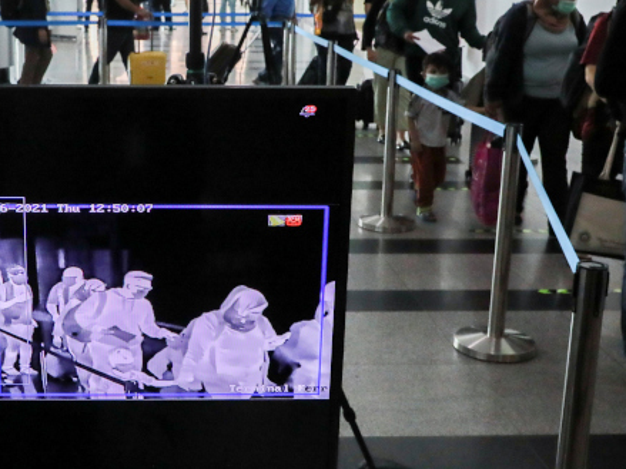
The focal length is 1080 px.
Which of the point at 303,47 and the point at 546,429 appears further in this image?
the point at 303,47

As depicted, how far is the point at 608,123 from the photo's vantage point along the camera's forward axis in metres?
5.79

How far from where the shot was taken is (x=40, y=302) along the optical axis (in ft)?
4.40

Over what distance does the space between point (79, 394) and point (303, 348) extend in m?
0.30

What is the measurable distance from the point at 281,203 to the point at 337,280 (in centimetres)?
13

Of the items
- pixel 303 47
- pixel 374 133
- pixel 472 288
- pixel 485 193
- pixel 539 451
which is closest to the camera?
pixel 539 451

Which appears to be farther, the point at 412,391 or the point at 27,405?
the point at 412,391

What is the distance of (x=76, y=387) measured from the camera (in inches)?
55.1

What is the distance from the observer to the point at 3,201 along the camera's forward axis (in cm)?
131

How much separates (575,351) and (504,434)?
1534 mm

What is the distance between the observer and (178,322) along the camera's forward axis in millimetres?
1390

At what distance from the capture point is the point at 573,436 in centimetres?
252

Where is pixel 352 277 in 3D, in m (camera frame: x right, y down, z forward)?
(0.20, 0.22, 5.71)

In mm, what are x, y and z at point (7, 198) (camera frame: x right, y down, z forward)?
(-379, -44, 1307)

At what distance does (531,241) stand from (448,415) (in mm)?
2737

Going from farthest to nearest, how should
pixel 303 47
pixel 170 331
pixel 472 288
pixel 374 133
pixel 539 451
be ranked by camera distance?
pixel 303 47 → pixel 374 133 → pixel 472 288 → pixel 539 451 → pixel 170 331

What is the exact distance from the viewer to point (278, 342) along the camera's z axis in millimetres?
1419

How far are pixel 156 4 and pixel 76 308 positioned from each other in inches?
643

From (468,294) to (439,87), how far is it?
6.09 feet

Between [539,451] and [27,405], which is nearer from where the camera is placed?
[27,405]

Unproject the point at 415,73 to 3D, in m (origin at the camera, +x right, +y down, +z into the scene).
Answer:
(0.71, -1.13, 7.65)

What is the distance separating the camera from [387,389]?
428cm

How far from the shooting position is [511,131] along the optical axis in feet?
14.4
